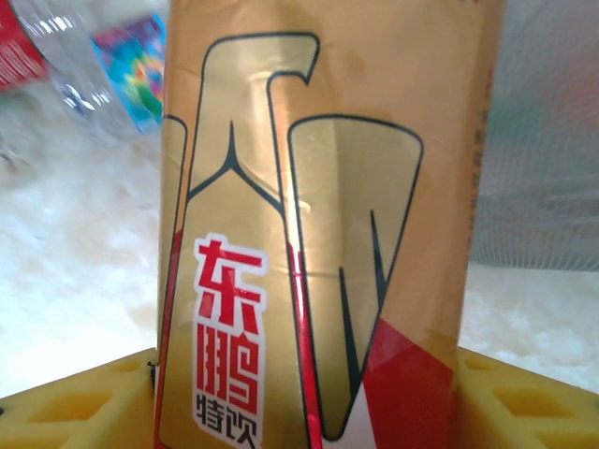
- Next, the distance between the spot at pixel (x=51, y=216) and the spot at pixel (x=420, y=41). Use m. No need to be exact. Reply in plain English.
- Between the spot at pixel (x=51, y=216) and the spot at pixel (x=420, y=41), the distance is 0.31 m.
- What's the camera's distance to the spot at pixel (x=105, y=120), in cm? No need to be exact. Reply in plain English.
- In camera coordinates, the spot at pixel (x=105, y=120) has a depth of 25 cm.
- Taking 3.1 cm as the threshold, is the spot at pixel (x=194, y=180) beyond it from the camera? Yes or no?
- Yes.
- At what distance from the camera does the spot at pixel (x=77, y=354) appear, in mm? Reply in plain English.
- From the viewpoint of this photo, the spot at pixel (x=77, y=354) is 274 mm away.
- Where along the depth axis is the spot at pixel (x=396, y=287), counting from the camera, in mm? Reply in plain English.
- In this image, the depth of the spot at pixel (x=396, y=287) is roughly 63 mm.
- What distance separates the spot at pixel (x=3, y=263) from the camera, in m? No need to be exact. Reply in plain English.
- The spot at pixel (x=3, y=263) lies at roughly 0.28 m from the camera.
